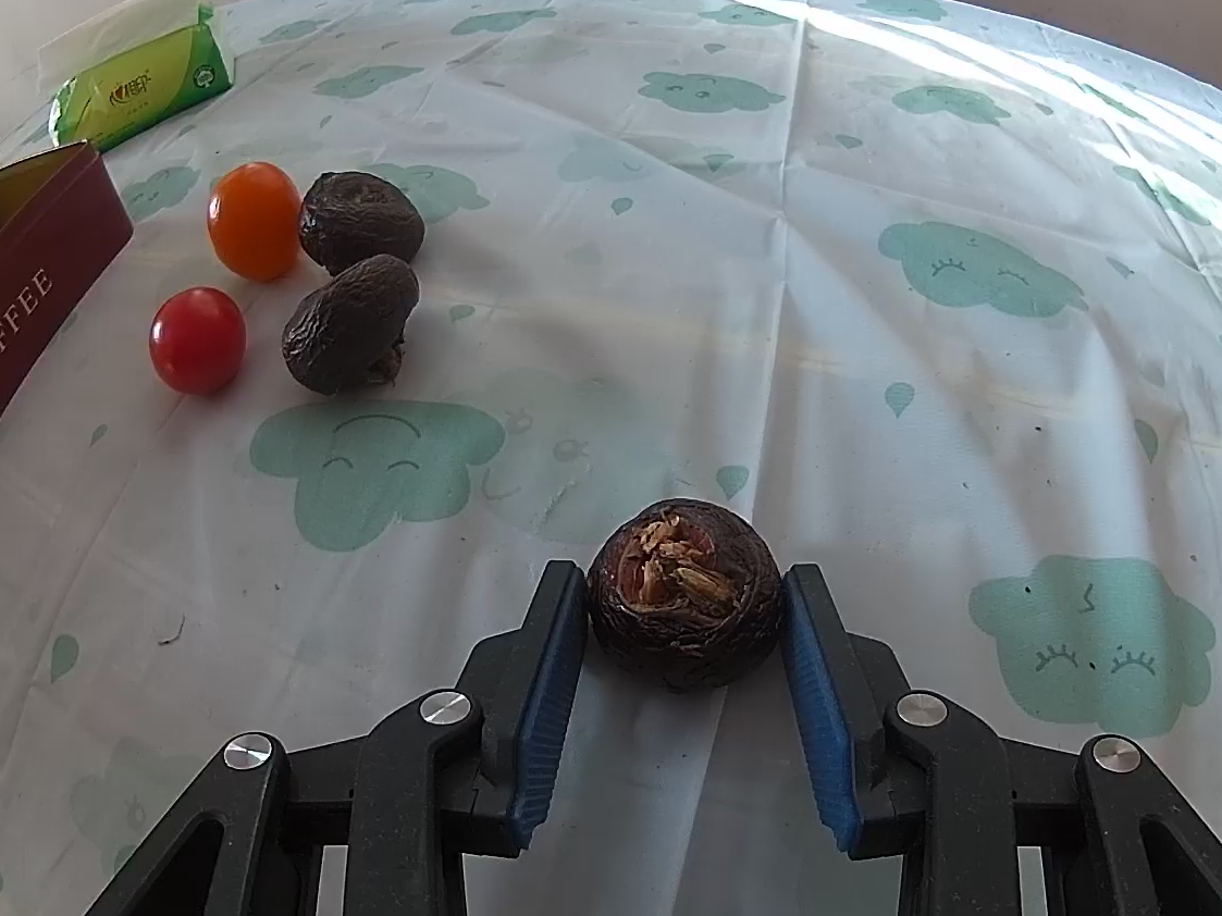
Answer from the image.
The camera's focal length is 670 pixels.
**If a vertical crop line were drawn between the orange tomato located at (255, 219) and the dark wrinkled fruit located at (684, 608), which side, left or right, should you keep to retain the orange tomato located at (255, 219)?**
left

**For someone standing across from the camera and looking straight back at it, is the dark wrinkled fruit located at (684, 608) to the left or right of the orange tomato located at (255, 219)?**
left

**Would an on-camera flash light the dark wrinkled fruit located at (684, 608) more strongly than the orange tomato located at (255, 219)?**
yes

